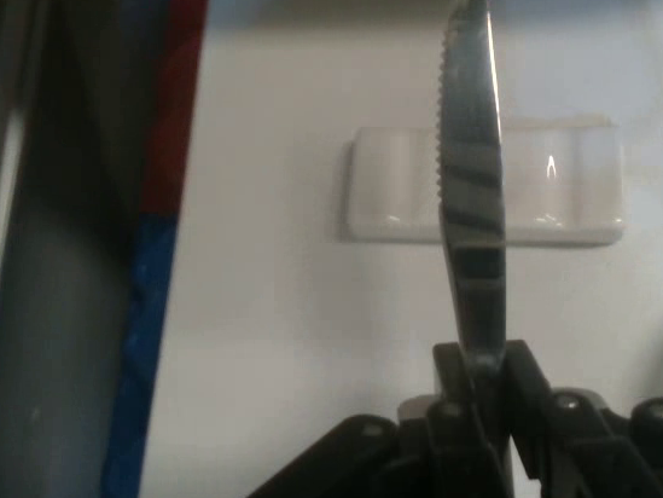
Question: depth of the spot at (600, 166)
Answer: 26.6 centimetres

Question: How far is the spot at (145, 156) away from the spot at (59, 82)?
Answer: 10.1 centimetres

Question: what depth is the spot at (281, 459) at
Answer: 28.7 centimetres

